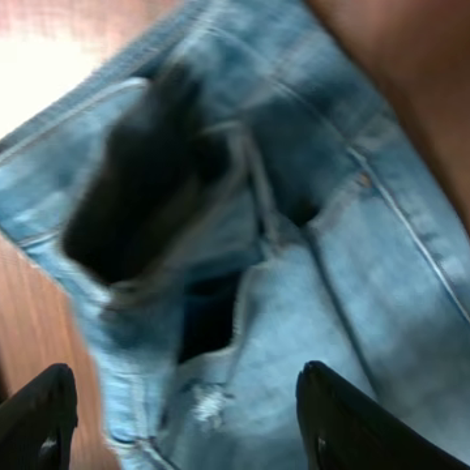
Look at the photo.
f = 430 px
Prompt: What's the distance between the gripper's fingertips and the jeans located at (307,272)? Reply in plain English.
Response: Approximately 13.9cm.

